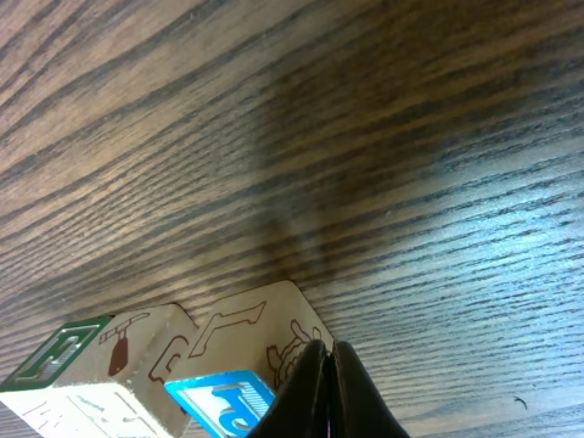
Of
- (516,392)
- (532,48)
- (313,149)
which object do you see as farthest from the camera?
(516,392)

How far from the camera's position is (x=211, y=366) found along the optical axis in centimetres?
9.4

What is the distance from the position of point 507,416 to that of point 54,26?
6.28 inches

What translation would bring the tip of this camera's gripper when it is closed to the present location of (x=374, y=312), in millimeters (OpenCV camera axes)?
(15, -8, 14)

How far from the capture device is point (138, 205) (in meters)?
0.113

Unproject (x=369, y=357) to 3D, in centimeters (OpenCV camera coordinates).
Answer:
(2.4, 4.2, 11.9)

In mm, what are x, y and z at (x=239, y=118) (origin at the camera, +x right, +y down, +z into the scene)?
(-12, -22, 90)

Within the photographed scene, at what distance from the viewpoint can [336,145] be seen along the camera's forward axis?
8.6 cm

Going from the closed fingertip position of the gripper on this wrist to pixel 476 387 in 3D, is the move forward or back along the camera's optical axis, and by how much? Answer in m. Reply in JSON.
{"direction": "forward", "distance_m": 0.018}

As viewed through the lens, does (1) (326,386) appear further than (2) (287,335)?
No

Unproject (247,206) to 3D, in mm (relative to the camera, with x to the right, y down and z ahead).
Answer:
(-11, -3, 102)

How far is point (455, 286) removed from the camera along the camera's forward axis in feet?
0.315

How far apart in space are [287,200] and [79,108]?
0.184ft

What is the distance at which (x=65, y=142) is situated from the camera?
0.357 ft

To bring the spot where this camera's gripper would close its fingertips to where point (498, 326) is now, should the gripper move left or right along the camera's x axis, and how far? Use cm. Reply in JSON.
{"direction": "right", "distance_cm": 4.6}

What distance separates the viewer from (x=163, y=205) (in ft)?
0.362

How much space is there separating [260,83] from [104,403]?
99mm

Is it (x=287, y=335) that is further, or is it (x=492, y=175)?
(x=287, y=335)

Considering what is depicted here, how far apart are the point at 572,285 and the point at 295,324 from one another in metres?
0.068

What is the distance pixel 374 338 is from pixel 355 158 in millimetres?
57

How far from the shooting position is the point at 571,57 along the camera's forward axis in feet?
0.210

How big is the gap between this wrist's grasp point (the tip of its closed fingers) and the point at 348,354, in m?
0.015

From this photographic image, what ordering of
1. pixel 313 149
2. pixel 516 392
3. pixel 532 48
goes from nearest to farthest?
pixel 532 48 → pixel 313 149 → pixel 516 392

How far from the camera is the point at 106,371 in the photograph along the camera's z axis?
114 millimetres

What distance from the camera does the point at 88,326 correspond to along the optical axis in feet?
0.477

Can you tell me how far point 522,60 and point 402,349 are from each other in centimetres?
8.2
